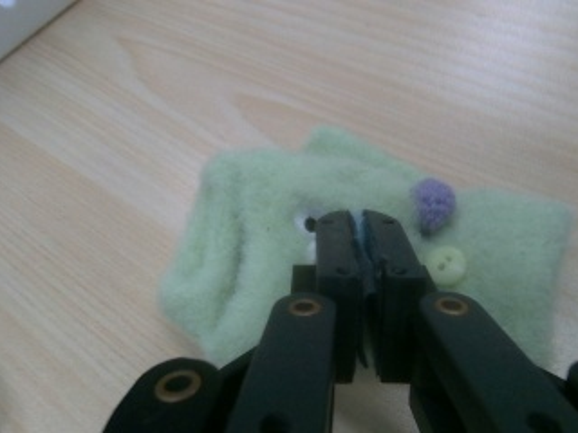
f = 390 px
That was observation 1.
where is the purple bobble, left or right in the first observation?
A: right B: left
A: right
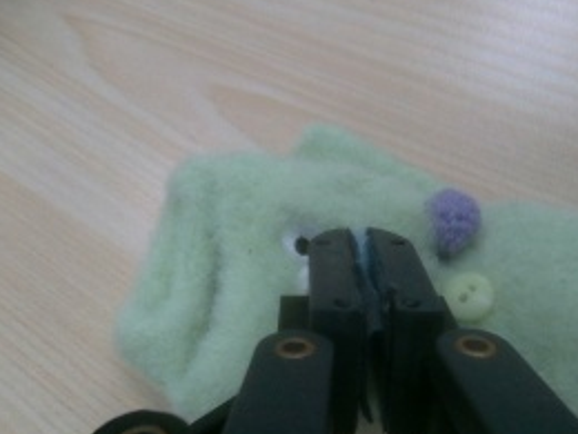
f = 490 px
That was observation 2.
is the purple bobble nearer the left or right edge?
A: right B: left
A: right
